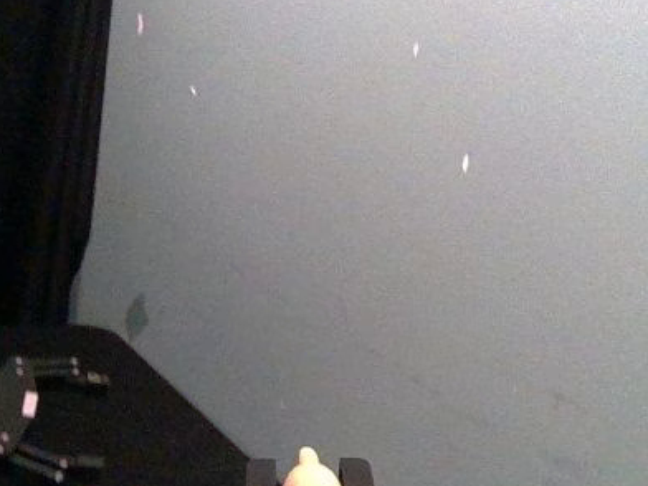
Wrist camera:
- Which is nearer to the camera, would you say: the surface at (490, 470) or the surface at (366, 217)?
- It's the surface at (490, 470).
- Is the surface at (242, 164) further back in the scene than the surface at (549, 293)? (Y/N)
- Y
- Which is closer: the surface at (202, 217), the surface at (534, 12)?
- The closer one is the surface at (534, 12).
